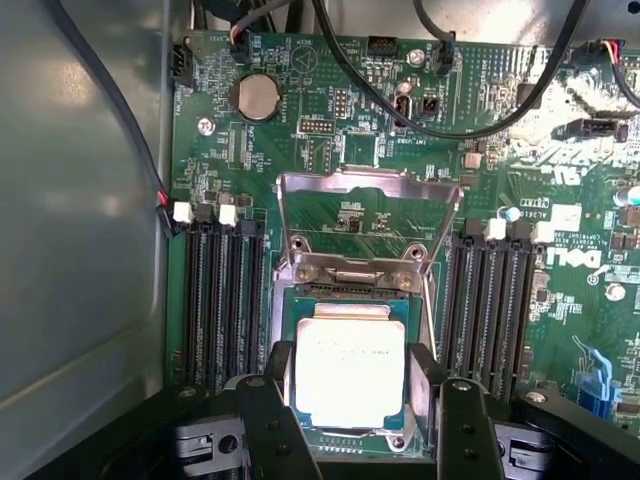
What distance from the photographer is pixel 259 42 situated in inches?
7.08

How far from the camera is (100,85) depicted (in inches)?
5.25

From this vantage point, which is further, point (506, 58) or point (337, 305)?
point (506, 58)

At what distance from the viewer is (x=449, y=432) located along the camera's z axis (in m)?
0.08

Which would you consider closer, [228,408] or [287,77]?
[228,408]

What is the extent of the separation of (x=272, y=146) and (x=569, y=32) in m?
0.13

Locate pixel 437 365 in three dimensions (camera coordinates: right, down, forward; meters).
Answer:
(0.038, 0.039, 0.127)

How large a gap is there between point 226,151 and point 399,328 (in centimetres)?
11.3

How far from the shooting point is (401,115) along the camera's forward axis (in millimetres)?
155

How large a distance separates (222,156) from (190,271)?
57mm

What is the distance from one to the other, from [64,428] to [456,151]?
187 mm

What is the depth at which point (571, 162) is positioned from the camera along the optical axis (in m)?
0.18

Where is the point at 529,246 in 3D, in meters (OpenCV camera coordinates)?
(0.091, 0.001, 0.169)

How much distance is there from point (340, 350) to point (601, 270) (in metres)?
0.13

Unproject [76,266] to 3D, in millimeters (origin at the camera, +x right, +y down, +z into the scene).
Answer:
(-80, 7, 129)

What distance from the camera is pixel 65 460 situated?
74 mm

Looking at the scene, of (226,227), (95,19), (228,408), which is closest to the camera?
(228,408)

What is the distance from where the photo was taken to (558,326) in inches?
7.22

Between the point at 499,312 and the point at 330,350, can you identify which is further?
the point at 499,312

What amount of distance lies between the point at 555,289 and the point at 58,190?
0.20 meters

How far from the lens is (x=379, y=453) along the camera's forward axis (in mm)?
194

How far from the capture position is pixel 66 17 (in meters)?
0.11

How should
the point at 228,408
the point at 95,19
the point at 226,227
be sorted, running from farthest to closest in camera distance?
the point at 226,227
the point at 95,19
the point at 228,408
